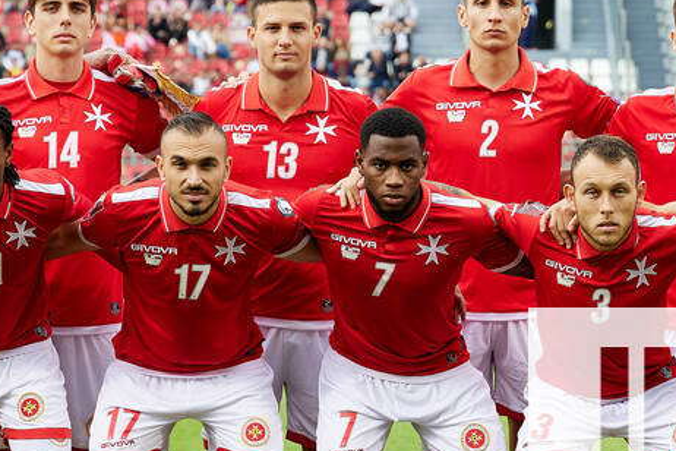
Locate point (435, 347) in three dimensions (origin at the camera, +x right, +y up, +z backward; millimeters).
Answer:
(352, -442, -5554)

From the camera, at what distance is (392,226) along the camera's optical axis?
5.43 meters

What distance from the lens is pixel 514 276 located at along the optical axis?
5.80 m

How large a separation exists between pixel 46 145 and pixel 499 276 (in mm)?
1828

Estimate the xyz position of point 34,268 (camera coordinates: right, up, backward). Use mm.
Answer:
(-1084, -155, -5543)

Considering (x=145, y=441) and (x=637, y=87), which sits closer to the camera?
(x=145, y=441)

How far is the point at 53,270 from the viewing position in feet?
19.5

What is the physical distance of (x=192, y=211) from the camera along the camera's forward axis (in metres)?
5.38

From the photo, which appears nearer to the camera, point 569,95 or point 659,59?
point 569,95

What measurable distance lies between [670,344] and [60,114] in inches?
98.3

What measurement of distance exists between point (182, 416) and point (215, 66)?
75.3ft

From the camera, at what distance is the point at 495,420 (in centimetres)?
550

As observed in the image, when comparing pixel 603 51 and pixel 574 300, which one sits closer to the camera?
pixel 574 300

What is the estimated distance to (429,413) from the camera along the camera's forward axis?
5469 mm

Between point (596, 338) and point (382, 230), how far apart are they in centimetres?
86

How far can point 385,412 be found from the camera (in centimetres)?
548

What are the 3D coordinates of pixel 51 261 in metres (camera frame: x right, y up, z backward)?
(-1.09, -0.14, -5.92)

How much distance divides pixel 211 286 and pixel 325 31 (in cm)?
2401

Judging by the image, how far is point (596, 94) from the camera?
6.20 metres

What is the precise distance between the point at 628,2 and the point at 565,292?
24864 millimetres

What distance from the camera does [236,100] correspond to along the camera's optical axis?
6.14m
